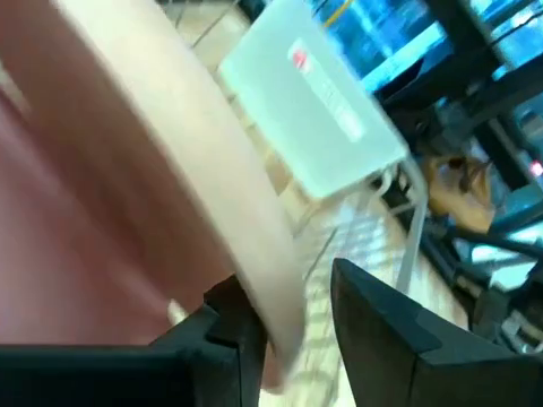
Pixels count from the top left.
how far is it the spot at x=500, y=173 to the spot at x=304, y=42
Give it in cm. 83.2
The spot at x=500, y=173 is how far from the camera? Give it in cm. 95.3
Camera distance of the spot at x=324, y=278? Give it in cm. 41.7
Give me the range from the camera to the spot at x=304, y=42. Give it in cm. 33.9
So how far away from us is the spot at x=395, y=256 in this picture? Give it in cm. 58.5
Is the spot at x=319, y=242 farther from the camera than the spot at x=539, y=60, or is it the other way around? spot at x=539, y=60
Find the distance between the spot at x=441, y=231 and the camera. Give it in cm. 69.3
